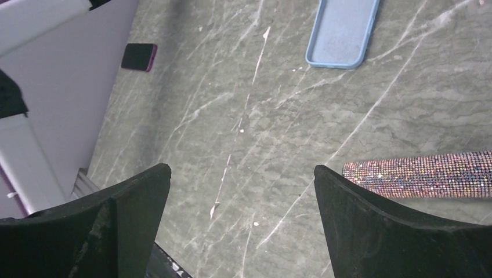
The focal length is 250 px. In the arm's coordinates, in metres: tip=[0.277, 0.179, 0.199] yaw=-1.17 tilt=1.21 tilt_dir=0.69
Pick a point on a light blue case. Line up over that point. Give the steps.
Light blue case: at (342, 29)
Going straight down, the gripper lands at: (342, 185)
Gap right in the image: about 0.020 m
Gap up in the image: about 0.201 m
Image right, in the arm's axes = (cos(yaw), sin(yaw)) = (cos(-1.17), sin(-1.17)) = (0.390, -0.921)
Image up, in the arm's axes = (-sin(yaw), cos(yaw)) = (0.921, 0.390)
Move = gap right * image right + gap up * image up = 0.020 * (0.390, -0.921) + 0.201 * (0.921, 0.390) = (0.193, 0.060) m
New position = tip + move = (0.277, 0.179) + (0.193, 0.060) = (0.470, 0.239) m
Distance to move = sqrt(0.193^2 + 0.060^2) = 0.202 m
Lined up before moving (within 0.02 m)? 0.202 >= 0.02, so no
